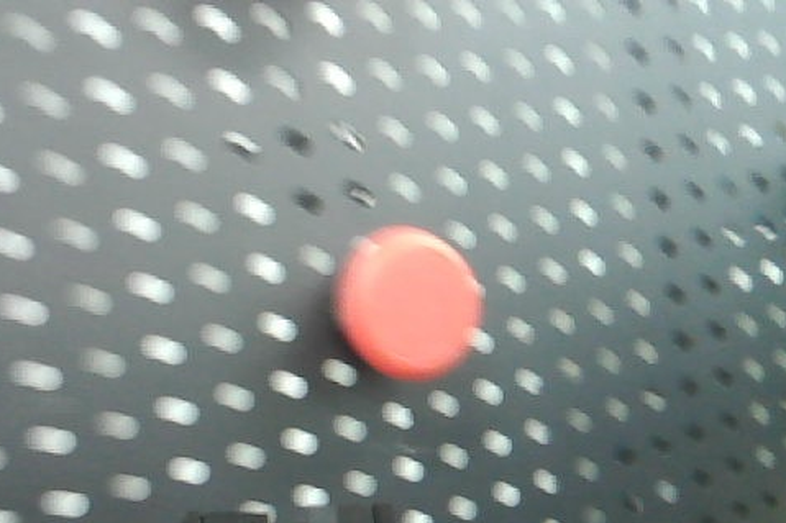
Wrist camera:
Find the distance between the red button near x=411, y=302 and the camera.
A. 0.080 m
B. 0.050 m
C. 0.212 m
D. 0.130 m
C. 0.212 m
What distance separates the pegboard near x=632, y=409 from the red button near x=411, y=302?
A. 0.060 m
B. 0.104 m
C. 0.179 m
B. 0.104 m
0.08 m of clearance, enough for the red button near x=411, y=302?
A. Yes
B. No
A. Yes
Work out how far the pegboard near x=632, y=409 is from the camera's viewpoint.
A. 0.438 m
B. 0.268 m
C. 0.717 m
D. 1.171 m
B. 0.268 m
